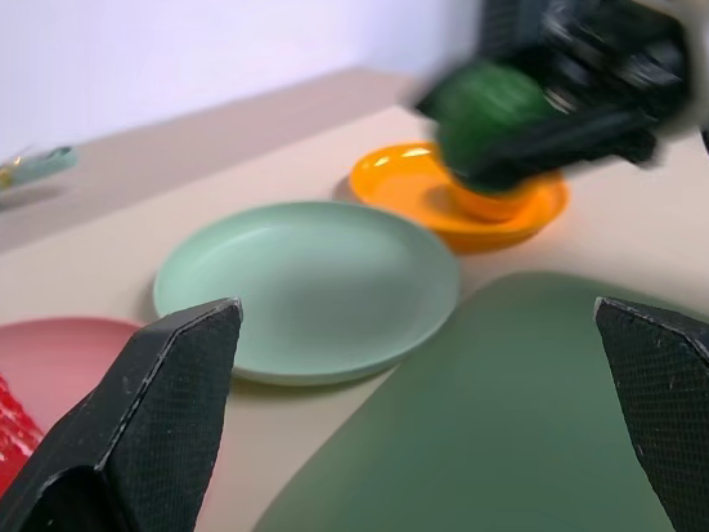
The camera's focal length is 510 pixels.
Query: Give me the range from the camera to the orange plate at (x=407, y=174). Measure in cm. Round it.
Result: 50 cm.
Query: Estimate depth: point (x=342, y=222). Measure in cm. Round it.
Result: 40 cm.
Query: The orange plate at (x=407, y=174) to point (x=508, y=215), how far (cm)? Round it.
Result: 12 cm.
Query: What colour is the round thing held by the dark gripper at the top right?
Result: The round thing in the gripper is green.
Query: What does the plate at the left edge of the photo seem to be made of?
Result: It seems to be made of smooth plastic.
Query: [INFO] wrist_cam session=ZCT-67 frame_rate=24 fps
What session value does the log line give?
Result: The session is ZCT-67.
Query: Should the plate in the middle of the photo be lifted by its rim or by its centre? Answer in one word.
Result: Rim
